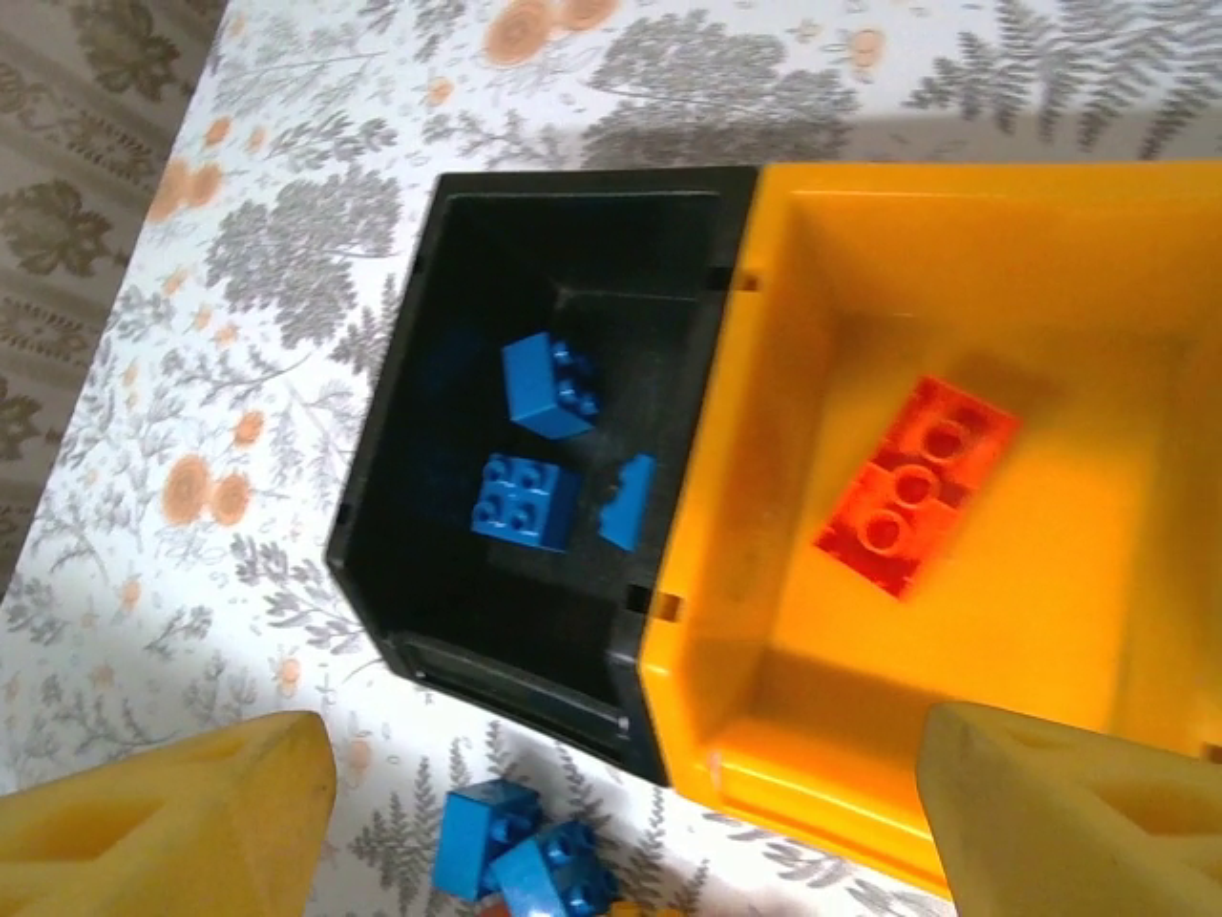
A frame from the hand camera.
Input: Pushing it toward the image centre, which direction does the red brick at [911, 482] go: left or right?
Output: left
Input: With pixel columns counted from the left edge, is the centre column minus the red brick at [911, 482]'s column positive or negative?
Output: negative
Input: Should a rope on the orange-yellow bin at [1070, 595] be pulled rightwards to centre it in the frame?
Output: no
